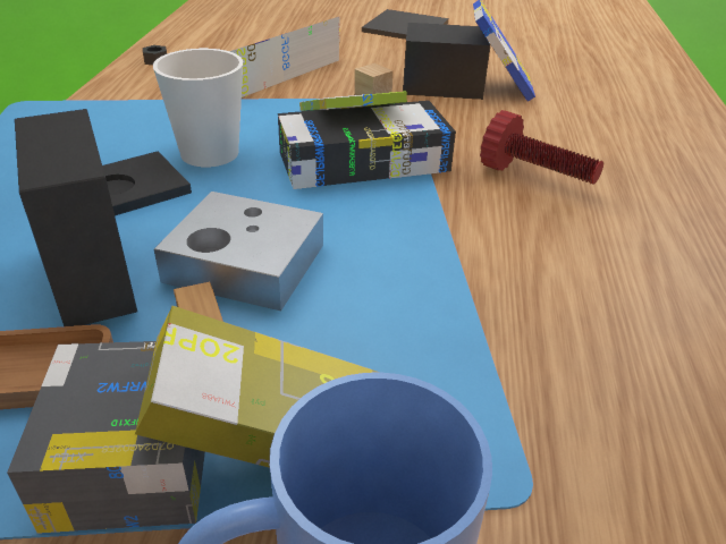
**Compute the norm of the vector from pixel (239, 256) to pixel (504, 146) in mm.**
252mm

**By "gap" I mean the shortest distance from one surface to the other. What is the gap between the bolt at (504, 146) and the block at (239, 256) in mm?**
165mm

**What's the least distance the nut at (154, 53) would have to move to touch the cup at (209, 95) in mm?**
200mm

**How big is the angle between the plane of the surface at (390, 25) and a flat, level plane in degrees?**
1°

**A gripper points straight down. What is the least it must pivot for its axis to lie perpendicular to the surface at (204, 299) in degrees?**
0°

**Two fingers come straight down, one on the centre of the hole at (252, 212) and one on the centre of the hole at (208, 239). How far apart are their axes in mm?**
41mm

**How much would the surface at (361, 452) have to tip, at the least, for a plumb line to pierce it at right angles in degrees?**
90°

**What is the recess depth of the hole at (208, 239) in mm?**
16mm

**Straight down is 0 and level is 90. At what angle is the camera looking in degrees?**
52°

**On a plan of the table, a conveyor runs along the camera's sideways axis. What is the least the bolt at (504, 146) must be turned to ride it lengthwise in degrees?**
38°

